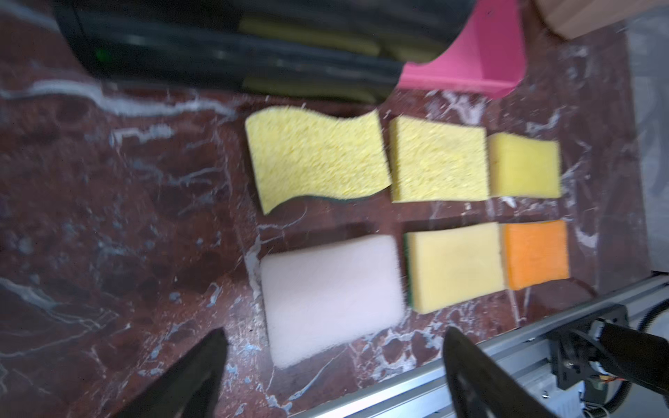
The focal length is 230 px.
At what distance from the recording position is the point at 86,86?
0.493ft

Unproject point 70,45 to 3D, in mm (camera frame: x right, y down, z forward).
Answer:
(-126, -73, 112)

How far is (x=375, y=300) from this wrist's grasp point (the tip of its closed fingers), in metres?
0.105

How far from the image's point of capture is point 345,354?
21.0cm

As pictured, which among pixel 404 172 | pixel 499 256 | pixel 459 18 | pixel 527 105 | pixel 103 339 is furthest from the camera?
pixel 527 105

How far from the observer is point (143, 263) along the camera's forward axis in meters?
0.157

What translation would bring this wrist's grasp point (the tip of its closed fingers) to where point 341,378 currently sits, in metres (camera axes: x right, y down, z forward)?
(0.007, 0.091, 0.112)

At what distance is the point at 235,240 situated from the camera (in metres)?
0.180

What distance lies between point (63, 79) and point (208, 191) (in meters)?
0.103

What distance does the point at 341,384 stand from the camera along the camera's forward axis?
207 millimetres

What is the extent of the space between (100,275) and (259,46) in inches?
6.49

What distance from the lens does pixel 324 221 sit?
0.209 meters

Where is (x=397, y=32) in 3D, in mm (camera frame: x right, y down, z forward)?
(34, -87, 123)

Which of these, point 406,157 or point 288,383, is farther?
point 406,157

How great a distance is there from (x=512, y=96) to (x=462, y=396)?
367 mm

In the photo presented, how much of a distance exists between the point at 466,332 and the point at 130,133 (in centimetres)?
35.4

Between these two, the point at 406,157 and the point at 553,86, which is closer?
the point at 406,157

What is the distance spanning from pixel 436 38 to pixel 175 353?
249 mm

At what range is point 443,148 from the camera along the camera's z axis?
244 mm

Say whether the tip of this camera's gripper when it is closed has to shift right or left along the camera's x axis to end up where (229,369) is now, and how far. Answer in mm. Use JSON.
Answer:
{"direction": "left", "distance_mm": 77}

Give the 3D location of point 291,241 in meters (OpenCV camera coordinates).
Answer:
(-0.035, 0.026, 0.197)

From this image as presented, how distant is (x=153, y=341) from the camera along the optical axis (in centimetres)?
15.7

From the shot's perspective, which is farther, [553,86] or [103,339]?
[553,86]

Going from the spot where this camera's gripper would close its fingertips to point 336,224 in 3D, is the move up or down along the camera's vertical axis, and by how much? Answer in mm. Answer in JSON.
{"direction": "up", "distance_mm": 36}

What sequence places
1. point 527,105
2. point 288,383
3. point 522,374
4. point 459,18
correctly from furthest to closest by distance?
point 527,105, point 522,374, point 288,383, point 459,18

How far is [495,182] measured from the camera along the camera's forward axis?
0.912 ft

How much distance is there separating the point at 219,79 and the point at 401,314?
0.213 m
